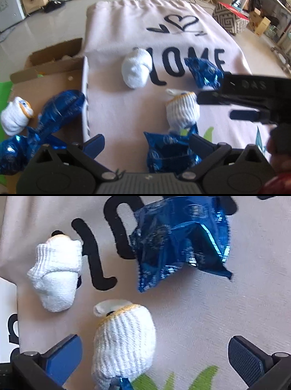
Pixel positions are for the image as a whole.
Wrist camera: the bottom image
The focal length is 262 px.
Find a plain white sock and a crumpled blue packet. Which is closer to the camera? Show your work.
Plain white sock: at (57, 269), depth ≈ 25.1 cm
Crumpled blue packet: at (181, 238), depth ≈ 18.2 cm
Compare the depths: 18.2 < 25.1
Closer: crumpled blue packet
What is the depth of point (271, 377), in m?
0.074
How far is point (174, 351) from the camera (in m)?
0.214
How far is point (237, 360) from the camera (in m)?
0.118
